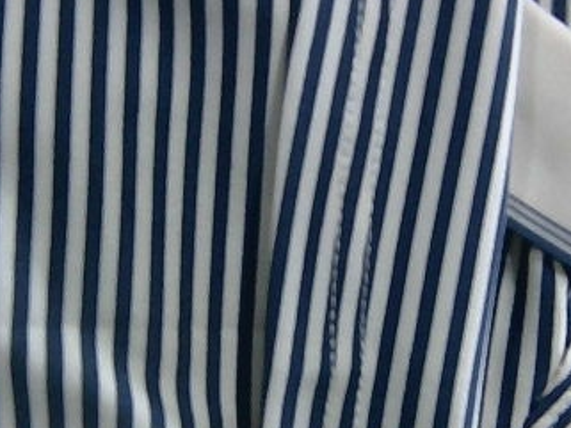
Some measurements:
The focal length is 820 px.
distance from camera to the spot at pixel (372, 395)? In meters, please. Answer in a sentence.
The z-distance from the camera to the spot at pixel (372, 395) is 0.162 meters.
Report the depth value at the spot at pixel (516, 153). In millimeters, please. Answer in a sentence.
The spot at pixel (516, 153) lies at roughly 169 millimeters from the camera.
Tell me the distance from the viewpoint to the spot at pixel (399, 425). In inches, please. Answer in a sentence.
The distance from the camera to the spot at pixel (399, 425) is 6.3 inches.
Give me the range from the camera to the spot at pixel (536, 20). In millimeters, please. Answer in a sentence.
The spot at pixel (536, 20) sits 170 millimeters from the camera.
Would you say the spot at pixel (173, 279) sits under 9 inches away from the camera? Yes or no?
Yes.
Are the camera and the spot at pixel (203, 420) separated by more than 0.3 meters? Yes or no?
No.
